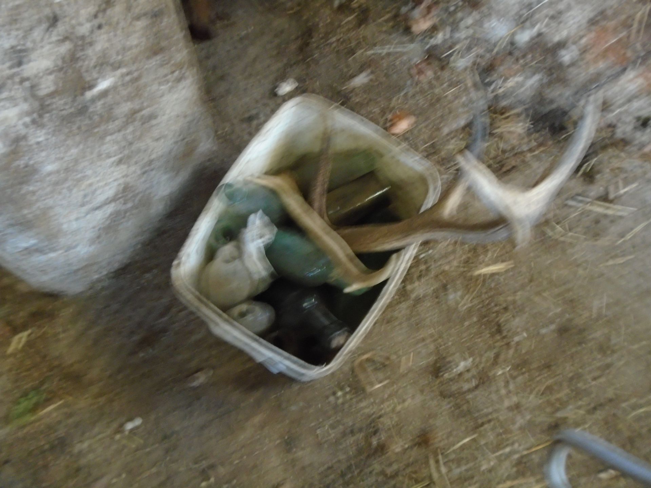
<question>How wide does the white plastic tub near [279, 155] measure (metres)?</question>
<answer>0.282 m</answer>
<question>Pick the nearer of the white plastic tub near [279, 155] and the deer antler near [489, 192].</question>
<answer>the deer antler</answer>
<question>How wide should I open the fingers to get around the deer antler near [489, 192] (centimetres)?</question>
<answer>15.6 cm</answer>
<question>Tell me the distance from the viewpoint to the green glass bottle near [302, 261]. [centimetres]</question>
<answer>96.7 cm</answer>
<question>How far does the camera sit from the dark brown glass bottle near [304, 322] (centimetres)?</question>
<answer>95.7 cm</answer>
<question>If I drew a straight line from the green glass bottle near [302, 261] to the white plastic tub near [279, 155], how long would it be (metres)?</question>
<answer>0.168 m</answer>
